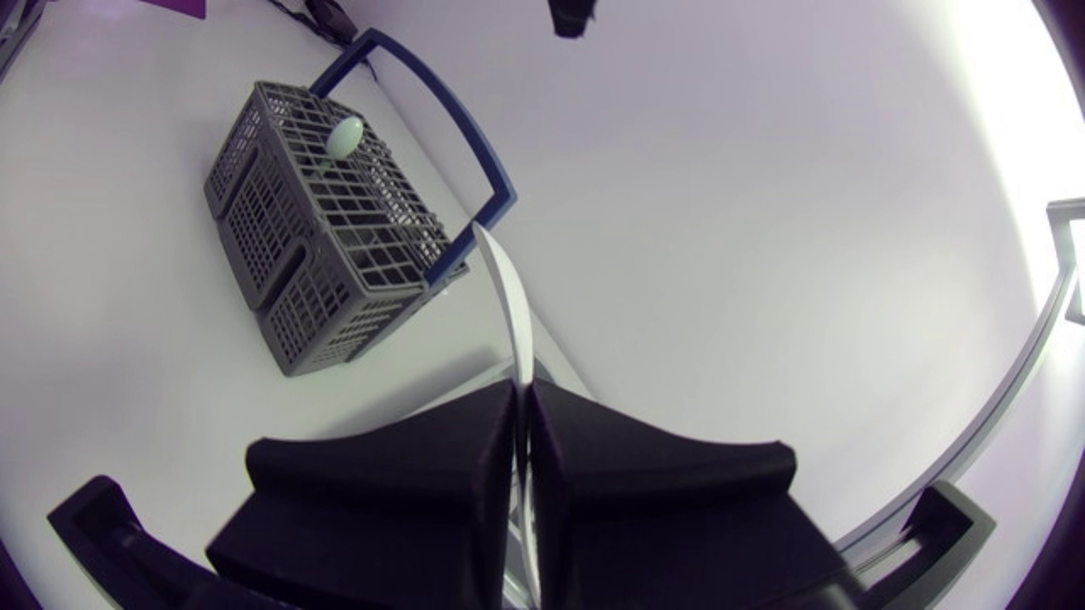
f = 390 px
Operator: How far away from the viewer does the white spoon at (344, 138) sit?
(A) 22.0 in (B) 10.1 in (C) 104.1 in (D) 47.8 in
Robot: (B)
